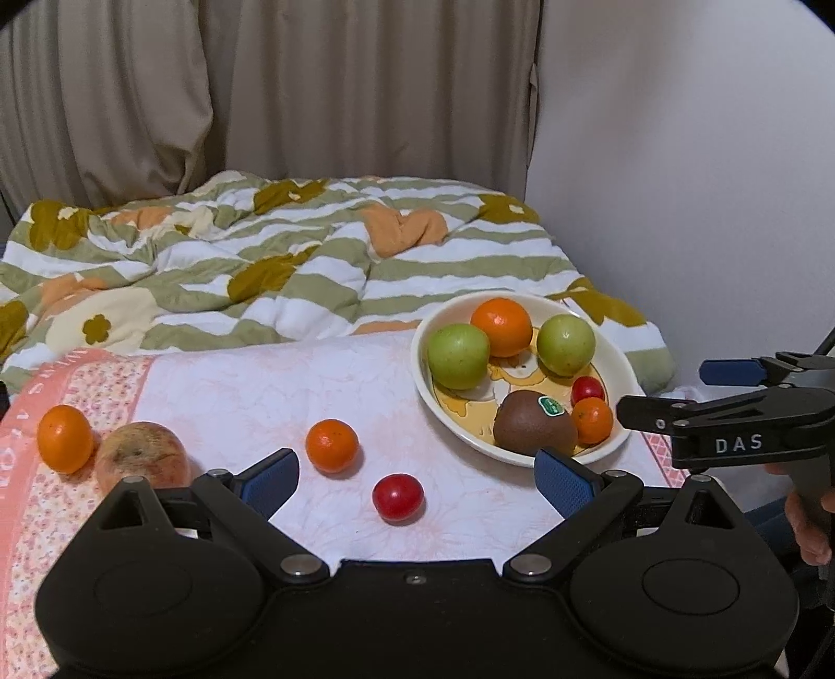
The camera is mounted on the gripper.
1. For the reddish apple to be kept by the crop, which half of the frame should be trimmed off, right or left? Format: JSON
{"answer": "right"}
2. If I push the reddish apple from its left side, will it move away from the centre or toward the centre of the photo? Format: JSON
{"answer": "toward the centre"}
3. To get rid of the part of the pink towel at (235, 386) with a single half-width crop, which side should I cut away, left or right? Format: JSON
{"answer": "left"}
